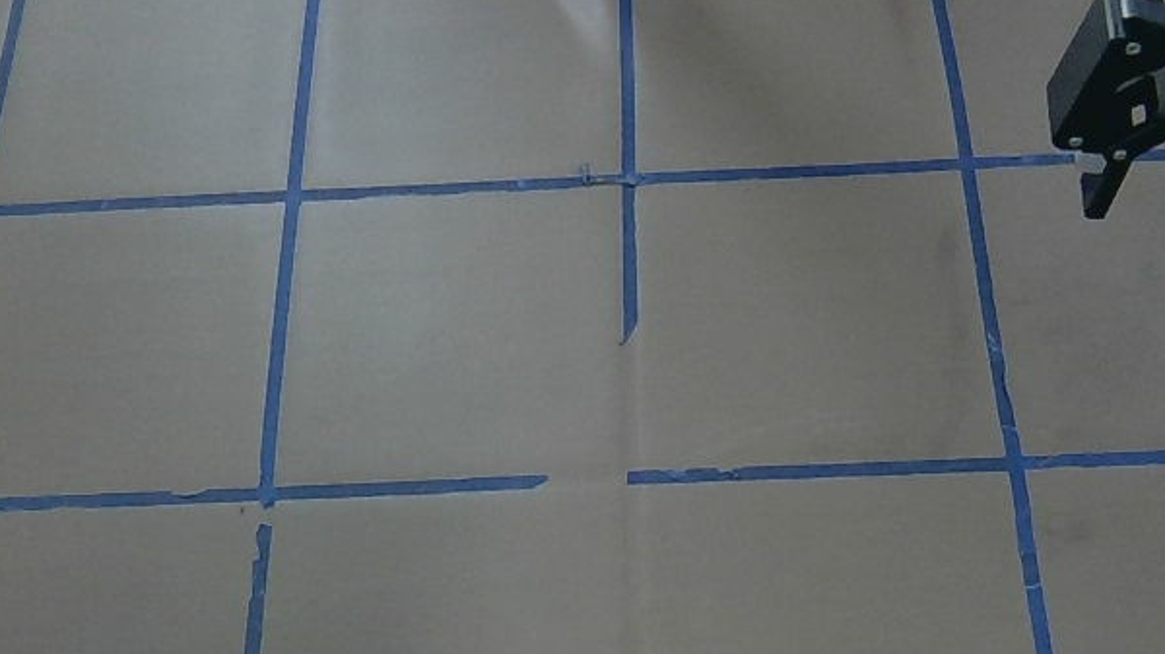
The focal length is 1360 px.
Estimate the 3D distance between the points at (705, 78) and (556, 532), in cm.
38.3
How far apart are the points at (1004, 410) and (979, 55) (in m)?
0.297
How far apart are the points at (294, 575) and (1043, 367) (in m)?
0.510
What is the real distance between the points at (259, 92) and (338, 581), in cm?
41.2
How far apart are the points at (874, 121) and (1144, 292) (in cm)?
22.8
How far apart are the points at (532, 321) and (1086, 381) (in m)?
0.373
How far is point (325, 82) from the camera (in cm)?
103.6
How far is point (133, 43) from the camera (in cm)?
106.3
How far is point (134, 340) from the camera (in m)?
0.950
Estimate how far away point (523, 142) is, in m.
1.000
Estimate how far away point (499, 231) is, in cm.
96.7
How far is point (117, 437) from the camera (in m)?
0.918
